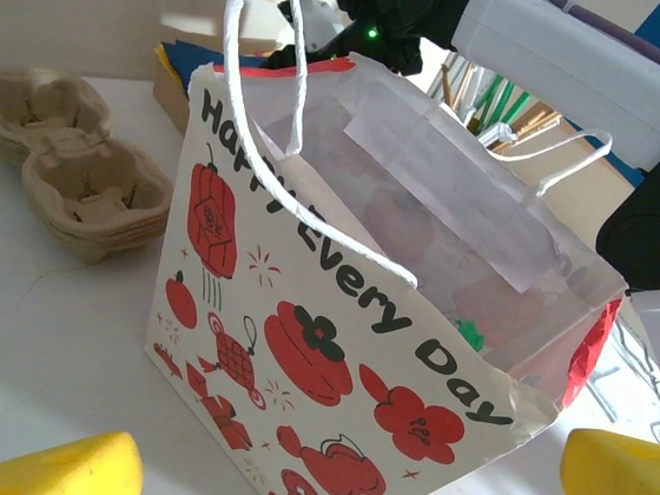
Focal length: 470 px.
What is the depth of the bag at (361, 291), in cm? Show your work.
Real span ≈ 20.3 cm
Opposite edges: (191, 84), (498, 456)
Apparent span = √((498 - 191)² + (456 - 84)²) = 482 px
Distance from the camera = focal length × real span / apparent span = 470 × 20.3 / 482 = 19.8 cm
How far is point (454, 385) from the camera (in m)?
0.173
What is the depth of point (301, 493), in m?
0.295
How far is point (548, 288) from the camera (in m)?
0.259
